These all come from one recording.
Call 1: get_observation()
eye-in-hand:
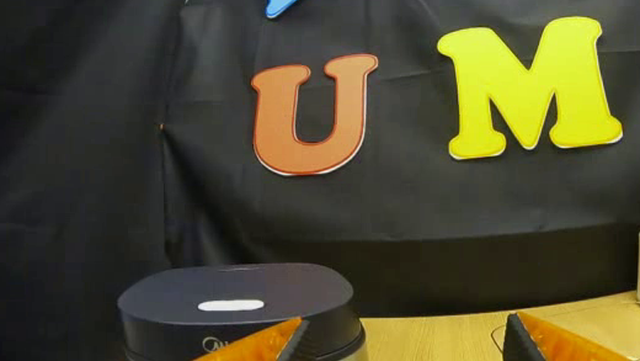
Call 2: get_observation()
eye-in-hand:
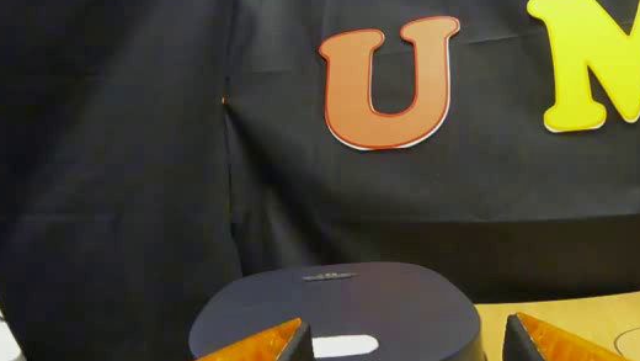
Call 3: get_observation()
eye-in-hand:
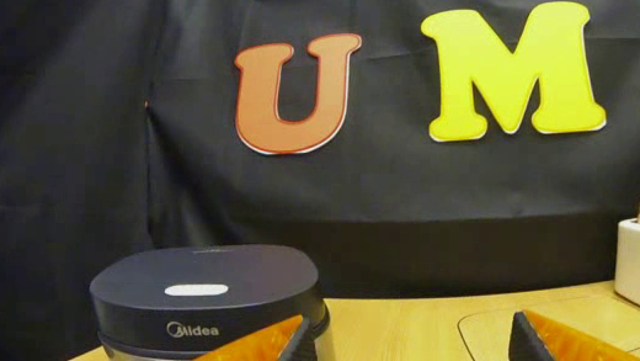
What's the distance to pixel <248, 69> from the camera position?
0.894 meters
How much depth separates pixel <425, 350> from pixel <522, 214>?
0.139 meters
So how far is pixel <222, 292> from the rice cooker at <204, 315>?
0.034 meters
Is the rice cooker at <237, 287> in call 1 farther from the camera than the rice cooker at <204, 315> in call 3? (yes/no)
yes
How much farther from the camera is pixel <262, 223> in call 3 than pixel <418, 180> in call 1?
0.117 meters
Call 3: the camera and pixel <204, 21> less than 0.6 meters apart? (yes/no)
no
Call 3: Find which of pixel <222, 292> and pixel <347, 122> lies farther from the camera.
pixel <347, 122>
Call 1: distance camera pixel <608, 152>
0.537 meters
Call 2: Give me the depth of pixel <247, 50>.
0.943 meters
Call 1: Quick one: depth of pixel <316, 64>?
0.862 meters
